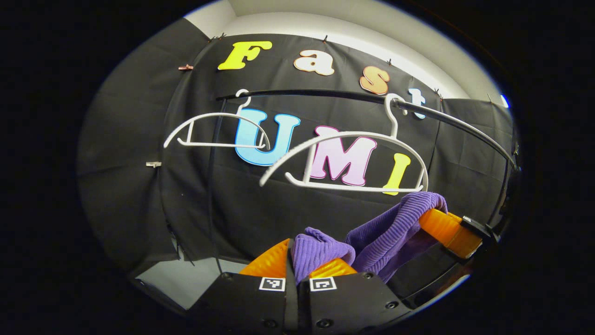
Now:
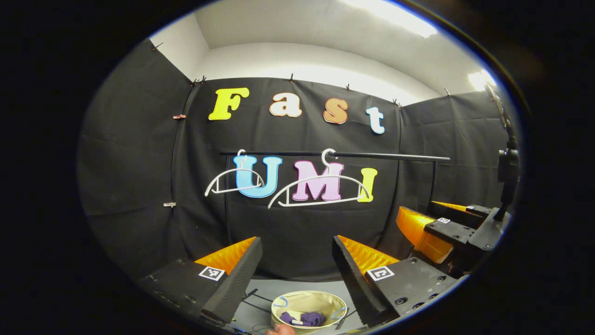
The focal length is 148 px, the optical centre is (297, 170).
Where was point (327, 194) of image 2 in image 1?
[349, 176]
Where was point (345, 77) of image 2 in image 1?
[384, 54]
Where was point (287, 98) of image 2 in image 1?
[317, 56]
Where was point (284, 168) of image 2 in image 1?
[301, 132]
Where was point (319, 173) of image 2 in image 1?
[344, 147]
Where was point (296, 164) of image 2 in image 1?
[318, 129]
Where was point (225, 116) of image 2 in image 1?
[238, 65]
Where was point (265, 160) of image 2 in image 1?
[277, 117]
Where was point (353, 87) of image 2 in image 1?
[395, 64]
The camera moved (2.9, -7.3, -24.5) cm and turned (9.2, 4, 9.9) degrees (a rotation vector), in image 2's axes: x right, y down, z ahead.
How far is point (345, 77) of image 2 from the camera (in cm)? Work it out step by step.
In image 1: (384, 54)
Lens distortion: too large to triangulate
Depth by eye ≈ 126.2 cm
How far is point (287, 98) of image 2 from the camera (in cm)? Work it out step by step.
In image 1: (317, 56)
Lens distortion: too large to triangulate
Depth by eye ≈ 100.1 cm
